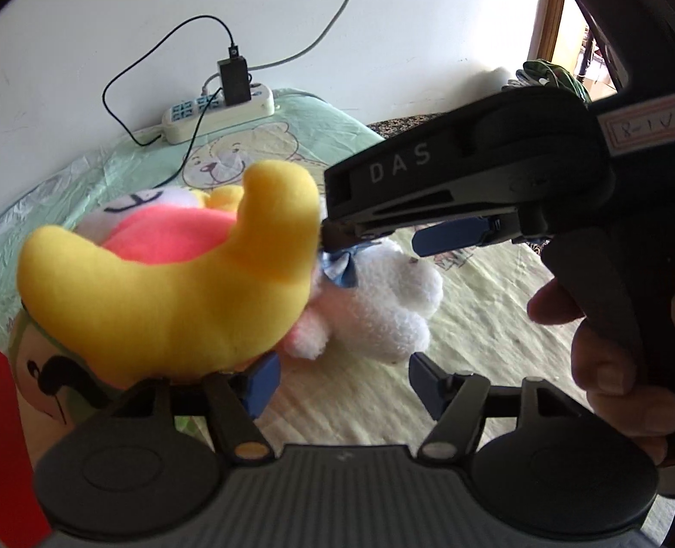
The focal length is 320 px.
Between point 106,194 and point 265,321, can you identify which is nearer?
point 265,321

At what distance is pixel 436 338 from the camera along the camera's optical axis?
0.192m

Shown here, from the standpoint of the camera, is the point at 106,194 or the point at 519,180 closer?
the point at 519,180

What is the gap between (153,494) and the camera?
40mm

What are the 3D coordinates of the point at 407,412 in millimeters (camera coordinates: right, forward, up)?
(38, 162, -76)

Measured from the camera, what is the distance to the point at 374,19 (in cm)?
49.0

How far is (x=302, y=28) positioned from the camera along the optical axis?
0.443 m

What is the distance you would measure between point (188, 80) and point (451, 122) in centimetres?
51.9

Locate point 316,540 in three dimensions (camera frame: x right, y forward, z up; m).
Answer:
(-0.004, 0.036, -0.041)

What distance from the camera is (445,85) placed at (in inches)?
27.62

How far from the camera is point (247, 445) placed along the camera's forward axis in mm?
61

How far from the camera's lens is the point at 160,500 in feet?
0.129

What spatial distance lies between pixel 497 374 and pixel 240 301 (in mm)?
157

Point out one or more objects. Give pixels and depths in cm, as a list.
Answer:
- blue bow [342, 267]: 16.6 cm
- worktop [359, 407]: 16.5 cm
- yellow plush [166, 304]: 9.1 cm
- white fluffy bear [381, 295]: 16.8 cm

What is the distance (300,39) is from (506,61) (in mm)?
703

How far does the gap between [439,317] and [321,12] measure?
0.561m

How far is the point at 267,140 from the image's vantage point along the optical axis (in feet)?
1.192

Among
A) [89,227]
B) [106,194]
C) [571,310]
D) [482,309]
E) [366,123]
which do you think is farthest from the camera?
[366,123]
